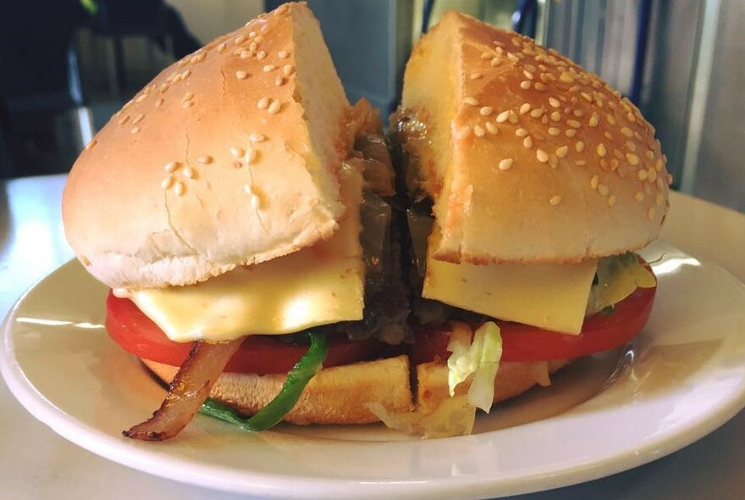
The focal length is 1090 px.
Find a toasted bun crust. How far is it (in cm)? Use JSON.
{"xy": [362, 386], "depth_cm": 22.5}
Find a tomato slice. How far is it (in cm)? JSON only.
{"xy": [245, 356], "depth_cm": 22.4}
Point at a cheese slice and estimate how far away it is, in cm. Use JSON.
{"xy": [271, 289], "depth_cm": 22.0}
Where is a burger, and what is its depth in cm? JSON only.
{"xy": [520, 212], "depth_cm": 21.4}
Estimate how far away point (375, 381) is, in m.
0.23
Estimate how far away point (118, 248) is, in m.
0.22
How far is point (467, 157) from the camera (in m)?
0.22
